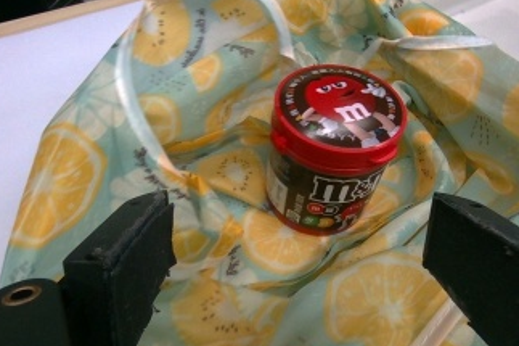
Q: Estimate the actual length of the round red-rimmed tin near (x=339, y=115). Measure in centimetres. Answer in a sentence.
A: The longest measurement of the round red-rimmed tin near (x=339, y=115) is around 9 cm.
